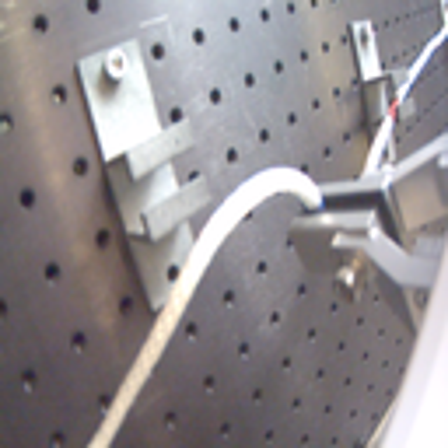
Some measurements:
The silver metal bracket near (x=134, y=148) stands 28 mm high.
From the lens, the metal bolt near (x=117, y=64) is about 145 mm away.
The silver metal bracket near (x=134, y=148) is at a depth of 126 mm.
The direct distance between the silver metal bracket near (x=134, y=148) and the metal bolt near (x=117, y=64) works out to 38 mm.
